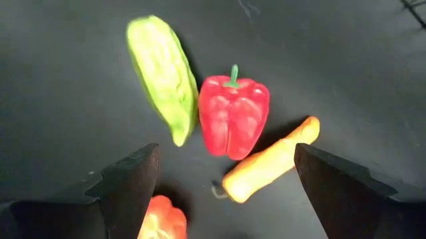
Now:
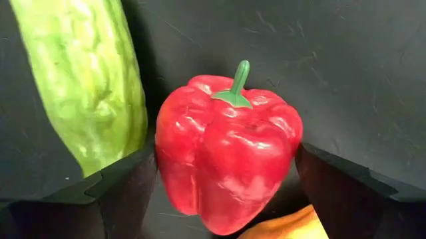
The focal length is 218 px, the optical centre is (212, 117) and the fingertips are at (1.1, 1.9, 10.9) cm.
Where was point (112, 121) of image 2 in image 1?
[184, 98]
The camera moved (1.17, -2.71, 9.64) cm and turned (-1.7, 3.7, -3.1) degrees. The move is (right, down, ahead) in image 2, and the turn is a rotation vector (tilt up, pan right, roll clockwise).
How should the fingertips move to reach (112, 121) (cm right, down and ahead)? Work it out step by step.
In image 1: (184, 98)
Lens distortion: small
With the camera's turn undone = (184, 98) rotated by (1.7, -3.7, 3.1) degrees = (171, 89)
Disparity in x = 171 - 112 = 59 px
Pixels from centre = 171 - 212 = -41 px
Depth = (focal length * move right - pixels from centre * move ahead) / disparity = (218 * 1.17 - (-41) * 9.64) / 59 = (255.06 - (-395.24)) / 59 = 650.3 / 59 = 11.0 cm
Right of the camera = (x - centre x) * depth / focal length = (112 - 212) * 11.0 / 218 = -5.0 cm
Down from the camera = (y - centre y) * depth / focal length = (121 - 117) * 11.0 / 218 = 0.2 cm
From the fingertips = (right, down, depth) - fingertips = (-5.0, 0.2, 11.0) - (1.1, 1.9, 10.9) = (-6.1, -1.7, 0.1) cm
Is that point where the fingertips would close? no
